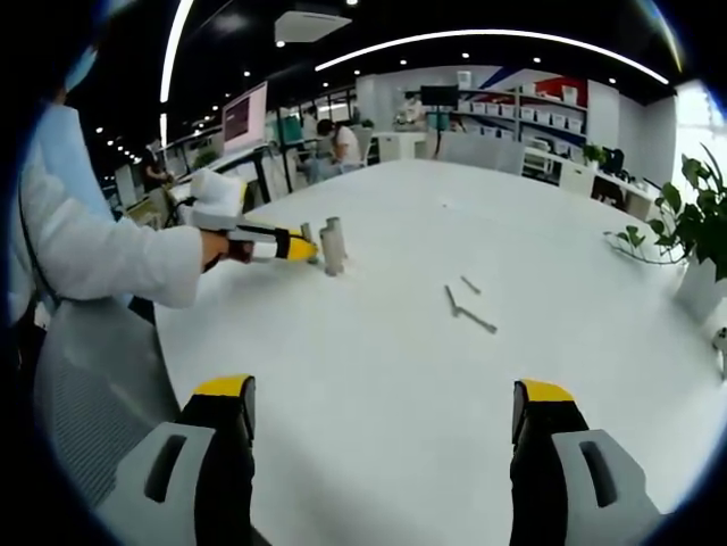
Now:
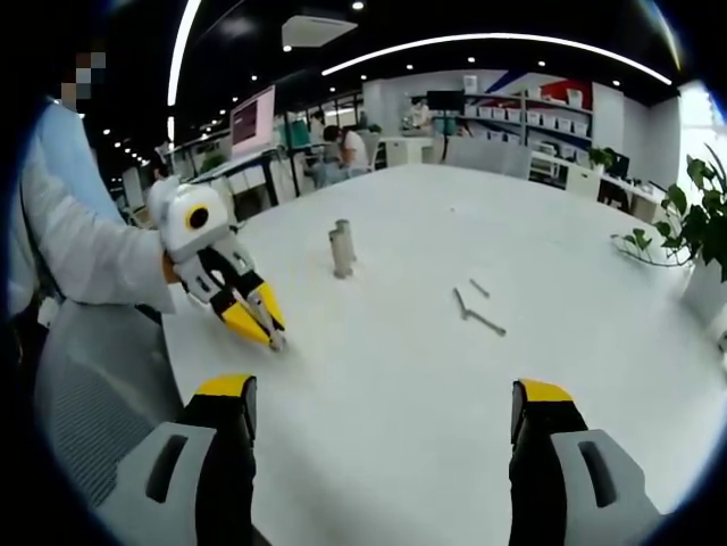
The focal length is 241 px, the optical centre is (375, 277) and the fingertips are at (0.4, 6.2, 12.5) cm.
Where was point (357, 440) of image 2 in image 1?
[349, 439]
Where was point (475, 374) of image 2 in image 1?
[467, 372]
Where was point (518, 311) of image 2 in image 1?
[509, 308]
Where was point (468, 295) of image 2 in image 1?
[459, 292]
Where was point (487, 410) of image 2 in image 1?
[480, 408]
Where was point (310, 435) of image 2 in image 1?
[304, 434]
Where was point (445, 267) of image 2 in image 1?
[436, 264]
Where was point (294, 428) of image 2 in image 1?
[289, 427]
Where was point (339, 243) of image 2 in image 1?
[329, 241]
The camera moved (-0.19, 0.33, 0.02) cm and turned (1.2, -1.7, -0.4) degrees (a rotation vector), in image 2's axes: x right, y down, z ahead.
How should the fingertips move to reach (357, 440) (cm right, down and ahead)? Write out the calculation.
Same point in image 1: (349, 439)
Lens distortion: too large to triangulate
Depth: about 15.0 cm
Right of the camera: about -1.4 cm
Down from the camera: about 12.2 cm
From the fingertips = (right, down, depth) - fingertips = (-1.4, 12.2, 15.0) - (0.4, 6.2, 12.5) = (-1.8, 6.0, 2.5) cm
Between the fingers? no
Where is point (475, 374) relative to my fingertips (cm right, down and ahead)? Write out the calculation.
Same point in image 1: (467, 372)
Lens distortion: too large to triangulate
Depth: about 18.8 cm
Right of the camera: about 8.8 cm
Down from the camera: about 8.6 cm
From the fingertips = (right, down, depth) - fingertips = (8.8, 8.6, 18.8) - (0.4, 6.2, 12.5) = (8.4, 2.4, 6.3) cm
Between the fingers? no
